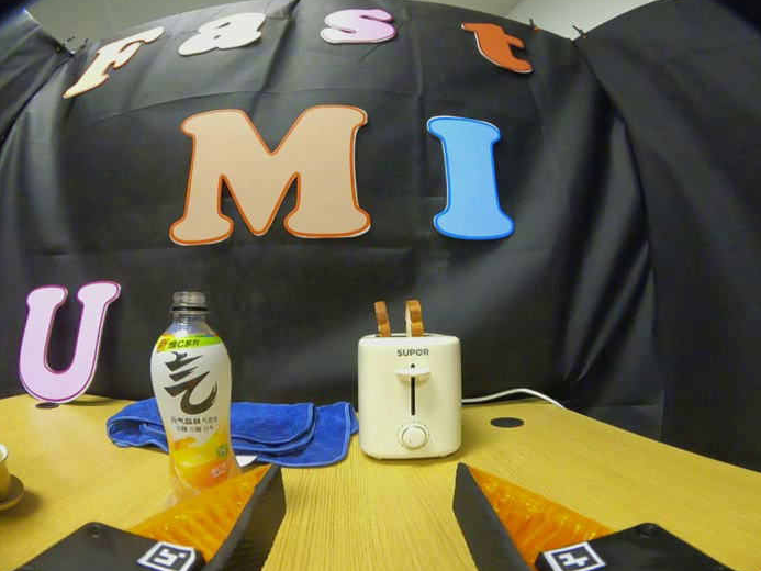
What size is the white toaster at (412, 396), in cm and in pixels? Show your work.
Real span ≈ 12.6 cm
Endpoints: (358, 396), (461, 396)
Span in the image = 461 - 358 = 103 px
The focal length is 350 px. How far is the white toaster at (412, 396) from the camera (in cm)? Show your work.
Distance = focal length * real span / span in the image = 350 * 12.6 / 103 = 42.8 cm
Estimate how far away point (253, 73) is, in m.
0.615
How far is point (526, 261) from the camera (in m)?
0.704
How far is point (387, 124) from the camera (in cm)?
66.4
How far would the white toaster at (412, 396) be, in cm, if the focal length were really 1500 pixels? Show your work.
Distance = focal length * real span / span in the image = 1500 * 12.6 / 103 = 183.5 cm
